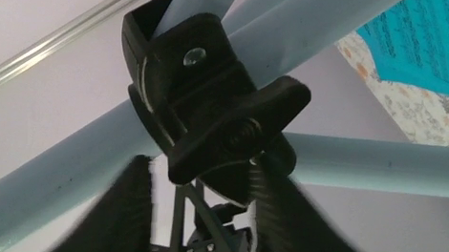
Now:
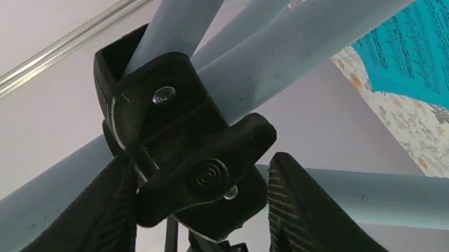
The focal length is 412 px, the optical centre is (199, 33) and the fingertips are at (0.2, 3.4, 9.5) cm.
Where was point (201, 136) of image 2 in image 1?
[233, 97]
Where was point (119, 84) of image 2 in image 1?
[151, 43]
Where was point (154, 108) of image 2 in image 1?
[183, 71]
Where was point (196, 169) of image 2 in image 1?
[230, 128]
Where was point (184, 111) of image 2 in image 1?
[214, 74]
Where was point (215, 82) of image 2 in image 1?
[244, 47]
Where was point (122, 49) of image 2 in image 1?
[152, 11]
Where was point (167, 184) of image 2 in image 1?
[200, 143]
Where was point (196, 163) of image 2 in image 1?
[230, 122]
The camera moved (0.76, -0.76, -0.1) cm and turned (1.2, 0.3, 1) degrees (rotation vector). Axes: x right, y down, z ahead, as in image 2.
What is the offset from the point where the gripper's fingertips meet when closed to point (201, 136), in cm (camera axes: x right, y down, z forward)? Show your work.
Match in image 1: (233, 97)
Lens distortion: small
Without the rotation = (233, 97) rotated by (-1.2, -0.3, -1) degrees = (232, 105)
Shift in x = 232 - 201 = 31 px
Pixels from centre = 232 - 199 = 33 px
Depth = (focal length * move right - pixels from centre * move ahead) / shift = (412 * 0.76 - 33 * (-0.1)) / 31 = (313.12 - (-3.3)) / 31 = 316.42 / 31 = 10.2 cm
Right of the camera = (x - centre x) * depth / focal length = (201 - 199) * 10.2 / 412 = 0.0 cm
Down from the camera = (y - centre y) * depth / focal length = (136 - 33) * 10.2 / 412 = 2.5 cm
Offset = (right, down, depth) - fingertips = (0.0, 2.5, 10.2) - (0.2, 3.4, 9.5) = (-0.2, -0.9, 0.7) cm
Between the fingers? maybe
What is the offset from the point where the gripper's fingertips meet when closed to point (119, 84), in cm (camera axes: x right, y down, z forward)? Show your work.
Match in image 1: (151, 43)
Lens distortion: small
Without the rotation = (151, 43) rotated by (-1.2, -0.3, -1) degrees = (149, 53)
Shift in y = 53 - 84 = -31 px
Pixels from centre = 53 - 33 = 20 px
Depth = (focal length * move down - pixels from centre * move ahead) / shift = (412 * (-0.76) - 20 * (-0.1)) / (-31) = (-313.12 - (-2)) / (-31) = -311.12 / (-31) = 10.0 cm
Right of the camera = (x - centre x) * depth / focal length = (119 - 199) * 10.0 / 412 = -1.9 cm
Down from the camera = (y - centre y) * depth / focal length = (84 - 33) * 10.0 / 412 = 1.2 cm
Offset = (right, down, depth) - fingertips = (-1.9, 1.2, 10.0) - (0.2, 3.4, 9.5) = (-2.1, -2.2, 0.5) cm
Between the fingers? maybe
